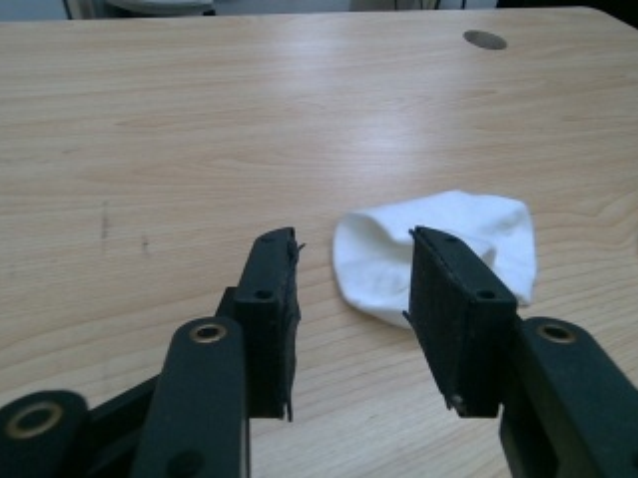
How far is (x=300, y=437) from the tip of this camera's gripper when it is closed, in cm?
9.6

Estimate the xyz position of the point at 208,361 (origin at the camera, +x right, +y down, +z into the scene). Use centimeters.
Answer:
(-1.6, 1.8, 6.2)

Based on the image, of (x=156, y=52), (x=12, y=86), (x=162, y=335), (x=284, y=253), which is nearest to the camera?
(x=284, y=253)

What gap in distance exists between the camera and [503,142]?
1.115 feet

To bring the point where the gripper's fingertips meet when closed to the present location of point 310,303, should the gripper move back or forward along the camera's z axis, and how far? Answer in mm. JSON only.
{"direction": "forward", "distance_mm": 103}

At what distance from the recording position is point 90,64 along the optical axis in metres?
0.342

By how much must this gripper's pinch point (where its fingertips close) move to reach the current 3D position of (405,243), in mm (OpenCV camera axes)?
(37, -4, 114)

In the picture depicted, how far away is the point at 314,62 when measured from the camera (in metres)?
0.390

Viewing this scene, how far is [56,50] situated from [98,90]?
77 millimetres

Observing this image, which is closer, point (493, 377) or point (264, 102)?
point (493, 377)

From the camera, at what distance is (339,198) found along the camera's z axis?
27.2 centimetres

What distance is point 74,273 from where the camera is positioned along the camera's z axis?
21.0cm

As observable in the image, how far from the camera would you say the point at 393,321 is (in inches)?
8.34

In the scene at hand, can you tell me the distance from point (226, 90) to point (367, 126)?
0.381 ft

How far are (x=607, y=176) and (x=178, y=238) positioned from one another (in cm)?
31.0

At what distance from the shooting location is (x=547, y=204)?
0.294m

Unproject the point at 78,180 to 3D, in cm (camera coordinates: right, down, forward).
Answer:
(-14.4, -3.5, 25.3)

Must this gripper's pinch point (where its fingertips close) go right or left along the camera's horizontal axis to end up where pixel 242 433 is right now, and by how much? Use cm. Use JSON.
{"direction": "left", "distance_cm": 1.7}

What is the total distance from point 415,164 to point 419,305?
22.4 cm

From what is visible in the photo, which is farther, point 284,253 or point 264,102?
point 264,102

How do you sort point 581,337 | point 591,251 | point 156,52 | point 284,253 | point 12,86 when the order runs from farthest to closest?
point 156,52 → point 12,86 → point 591,251 → point 284,253 → point 581,337

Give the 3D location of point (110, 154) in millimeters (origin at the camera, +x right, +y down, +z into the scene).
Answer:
(-134, -55, 272)

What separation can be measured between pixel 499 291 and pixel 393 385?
0.131 metres

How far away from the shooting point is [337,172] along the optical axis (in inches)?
11.39

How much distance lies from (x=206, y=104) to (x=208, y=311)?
183 mm

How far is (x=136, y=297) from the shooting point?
0.674ft

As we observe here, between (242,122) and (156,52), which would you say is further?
(156,52)
